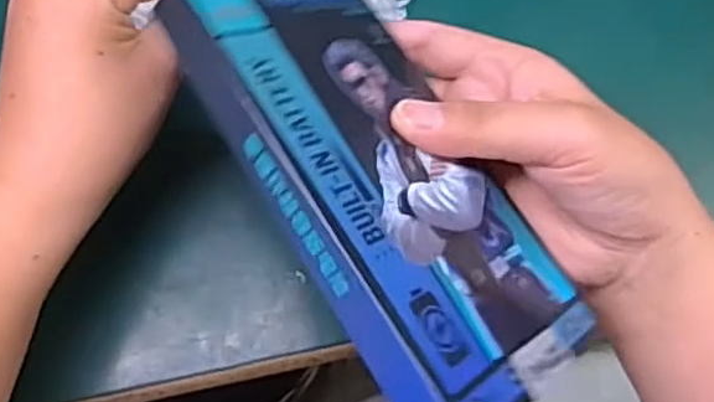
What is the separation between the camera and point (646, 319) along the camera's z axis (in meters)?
0.31

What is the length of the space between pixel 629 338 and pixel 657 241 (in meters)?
0.04

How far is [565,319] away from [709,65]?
185 millimetres

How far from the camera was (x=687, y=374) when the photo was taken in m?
0.31

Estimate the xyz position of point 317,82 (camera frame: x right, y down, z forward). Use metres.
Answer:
(-0.013, -0.039, 0.269)

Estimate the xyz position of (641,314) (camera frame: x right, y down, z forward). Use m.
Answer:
(0.104, 0.041, 0.312)

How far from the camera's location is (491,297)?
26.3 centimetres

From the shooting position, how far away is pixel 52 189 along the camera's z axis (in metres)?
0.28

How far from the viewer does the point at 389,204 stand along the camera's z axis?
10.15 inches

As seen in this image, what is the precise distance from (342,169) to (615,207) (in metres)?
0.10

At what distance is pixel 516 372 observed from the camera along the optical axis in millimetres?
254

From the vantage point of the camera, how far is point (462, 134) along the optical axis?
28.4cm

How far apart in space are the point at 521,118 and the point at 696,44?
169 millimetres

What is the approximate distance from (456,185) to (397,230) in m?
0.04

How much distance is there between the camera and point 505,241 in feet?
0.94

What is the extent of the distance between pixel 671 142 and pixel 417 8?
13.4 cm

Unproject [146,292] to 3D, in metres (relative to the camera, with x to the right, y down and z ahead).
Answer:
(-0.095, 0.041, 0.371)

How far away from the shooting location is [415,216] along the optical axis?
26.3 cm
